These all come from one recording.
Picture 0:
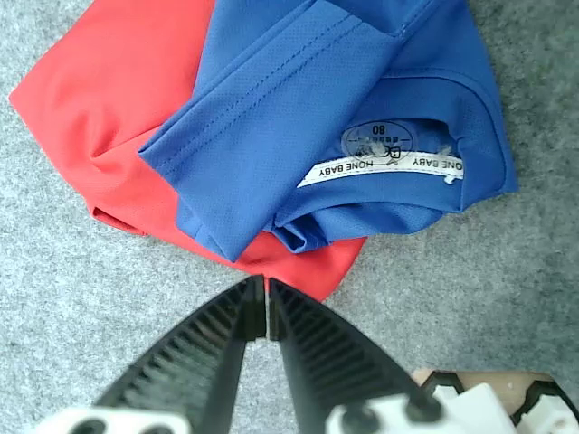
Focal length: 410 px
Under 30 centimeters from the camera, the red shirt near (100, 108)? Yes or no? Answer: Yes
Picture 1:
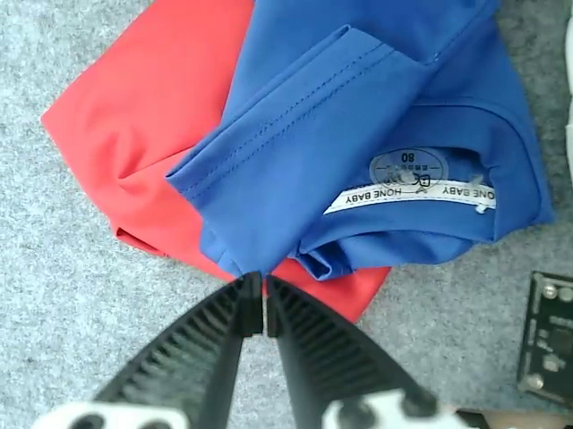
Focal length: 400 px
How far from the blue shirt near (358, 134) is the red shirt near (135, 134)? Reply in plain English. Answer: Taking depth into account, the red shirt near (135, 134) and the blue shirt near (358, 134) are 11.3 centimeters apart.
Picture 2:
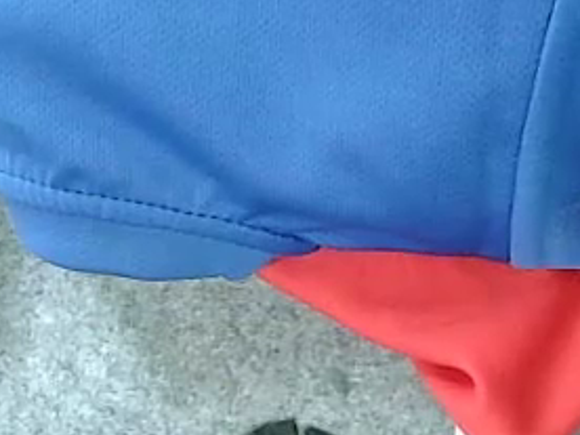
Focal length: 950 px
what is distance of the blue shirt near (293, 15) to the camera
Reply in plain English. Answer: The blue shirt near (293, 15) is at a depth of 20.2 centimeters.
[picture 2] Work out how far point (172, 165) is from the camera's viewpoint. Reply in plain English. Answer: The depth of point (172, 165) is 22.7 centimeters.
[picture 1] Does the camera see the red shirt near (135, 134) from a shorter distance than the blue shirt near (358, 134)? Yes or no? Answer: No
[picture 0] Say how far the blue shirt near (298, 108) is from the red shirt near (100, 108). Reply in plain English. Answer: Straight-line distance, the blue shirt near (298, 108) to the red shirt near (100, 108): 10.3 centimeters.
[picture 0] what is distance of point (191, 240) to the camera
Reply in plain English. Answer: The z-distance from the camera to point (191, 240) is 22.3 centimeters.
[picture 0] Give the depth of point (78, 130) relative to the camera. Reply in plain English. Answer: The camera depth at point (78, 130) is 21.2 centimeters.
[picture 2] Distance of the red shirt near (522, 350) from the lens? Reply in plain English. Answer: In camera coordinates, the red shirt near (522, 350) has a depth of 23.1 centimeters.
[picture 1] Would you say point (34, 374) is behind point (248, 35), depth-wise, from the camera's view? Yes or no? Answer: Yes
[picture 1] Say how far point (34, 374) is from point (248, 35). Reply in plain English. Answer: The vector from point (34, 374) to point (248, 35) has a length of 27.1 centimeters.
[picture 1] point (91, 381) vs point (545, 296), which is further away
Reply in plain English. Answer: Between point (91, 381) and point (545, 296), the object deeper in the scene is point (91, 381).
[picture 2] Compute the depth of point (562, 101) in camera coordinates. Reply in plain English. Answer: The z-distance from the camera to point (562, 101) is 19.3 centimeters.
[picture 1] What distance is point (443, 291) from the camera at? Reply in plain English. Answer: The estimated depth of point (443, 291) from the camera is 21.6 centimeters.
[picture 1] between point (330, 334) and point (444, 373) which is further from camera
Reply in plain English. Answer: Comparing point (330, 334) with point (444, 373), the object at greater depth is point (444, 373).
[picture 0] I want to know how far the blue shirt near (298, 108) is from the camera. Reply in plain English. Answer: The camera is separated from the blue shirt near (298, 108) by 18.2 centimeters.
